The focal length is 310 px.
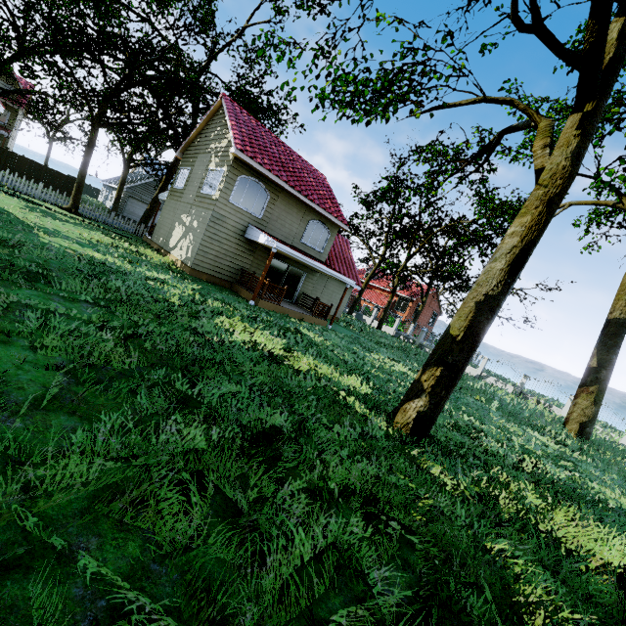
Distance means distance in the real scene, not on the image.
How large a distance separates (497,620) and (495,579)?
61 cm

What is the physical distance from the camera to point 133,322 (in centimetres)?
594

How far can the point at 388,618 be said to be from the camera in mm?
2336

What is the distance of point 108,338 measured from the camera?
16.3 feet

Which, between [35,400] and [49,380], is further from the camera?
[49,380]

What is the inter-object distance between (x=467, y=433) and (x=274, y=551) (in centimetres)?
782

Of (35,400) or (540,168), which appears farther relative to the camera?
(540,168)

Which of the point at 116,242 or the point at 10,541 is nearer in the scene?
the point at 10,541

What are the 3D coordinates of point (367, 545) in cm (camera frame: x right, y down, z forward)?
(53, 227, 305)

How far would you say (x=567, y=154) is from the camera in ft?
20.9

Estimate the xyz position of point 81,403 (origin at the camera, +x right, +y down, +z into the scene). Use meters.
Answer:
(-2.29, 0.89, 3.09)

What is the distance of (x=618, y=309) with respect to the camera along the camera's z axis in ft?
52.9

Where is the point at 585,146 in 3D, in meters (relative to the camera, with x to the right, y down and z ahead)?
(5.58, -3.42, 6.41)

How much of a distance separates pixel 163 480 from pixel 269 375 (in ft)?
11.4

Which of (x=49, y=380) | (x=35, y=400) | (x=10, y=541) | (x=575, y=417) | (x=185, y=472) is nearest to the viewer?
(x=10, y=541)

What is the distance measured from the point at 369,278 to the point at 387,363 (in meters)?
24.0

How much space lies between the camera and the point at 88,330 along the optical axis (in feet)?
16.3

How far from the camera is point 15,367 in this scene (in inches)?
133

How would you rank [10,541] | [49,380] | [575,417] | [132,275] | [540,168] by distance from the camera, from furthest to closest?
[575,417], [132,275], [540,168], [49,380], [10,541]

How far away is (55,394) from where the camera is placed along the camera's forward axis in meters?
3.23

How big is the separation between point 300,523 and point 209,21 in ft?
109

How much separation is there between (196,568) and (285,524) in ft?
3.15

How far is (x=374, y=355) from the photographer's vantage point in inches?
608
